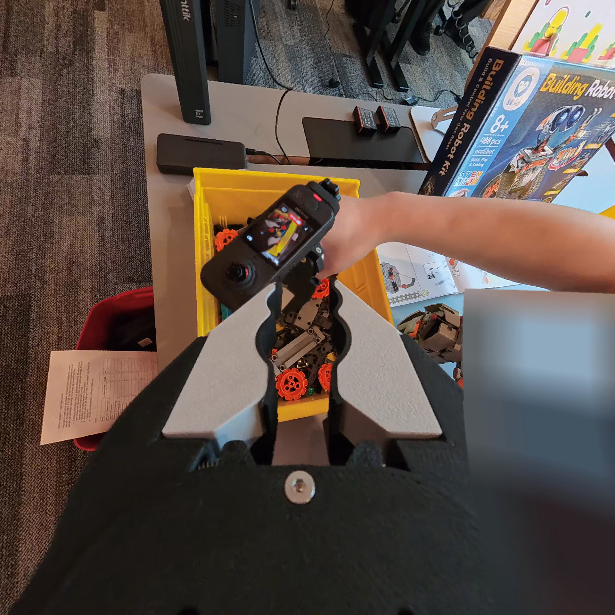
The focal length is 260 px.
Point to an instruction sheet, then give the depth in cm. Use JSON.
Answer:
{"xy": [416, 272], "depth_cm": 44.4}

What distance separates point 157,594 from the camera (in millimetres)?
38

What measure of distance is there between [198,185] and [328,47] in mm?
2111

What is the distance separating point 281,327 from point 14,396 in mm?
1033

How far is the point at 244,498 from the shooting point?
0.049 meters

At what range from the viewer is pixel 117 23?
132.2 centimetres

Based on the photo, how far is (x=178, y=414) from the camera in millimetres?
68

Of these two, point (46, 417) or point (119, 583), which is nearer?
point (119, 583)

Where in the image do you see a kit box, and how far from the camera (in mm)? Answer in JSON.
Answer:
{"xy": [532, 133], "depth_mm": 397}

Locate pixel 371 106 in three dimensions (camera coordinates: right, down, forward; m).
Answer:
(0.138, -0.434, 0.558)

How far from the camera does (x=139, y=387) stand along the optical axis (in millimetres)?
755

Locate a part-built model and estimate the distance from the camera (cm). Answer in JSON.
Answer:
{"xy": [432, 332], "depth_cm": 32.3}

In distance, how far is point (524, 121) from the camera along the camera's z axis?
376mm

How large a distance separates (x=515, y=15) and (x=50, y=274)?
1.377m

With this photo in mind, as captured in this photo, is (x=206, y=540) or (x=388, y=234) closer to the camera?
(x=206, y=540)

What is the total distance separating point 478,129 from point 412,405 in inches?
17.99

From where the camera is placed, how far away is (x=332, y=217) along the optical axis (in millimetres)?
207

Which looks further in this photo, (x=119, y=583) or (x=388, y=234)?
(x=388, y=234)

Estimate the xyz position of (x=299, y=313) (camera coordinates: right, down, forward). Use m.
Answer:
(-0.011, 0.008, 0.370)

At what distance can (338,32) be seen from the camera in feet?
5.798

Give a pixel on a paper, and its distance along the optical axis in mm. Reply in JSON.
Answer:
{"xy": [93, 393], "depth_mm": 683}

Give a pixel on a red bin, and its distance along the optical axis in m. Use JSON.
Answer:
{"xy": [116, 326], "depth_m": 0.833}

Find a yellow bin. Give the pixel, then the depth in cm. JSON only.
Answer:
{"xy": [276, 176], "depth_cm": 32.2}
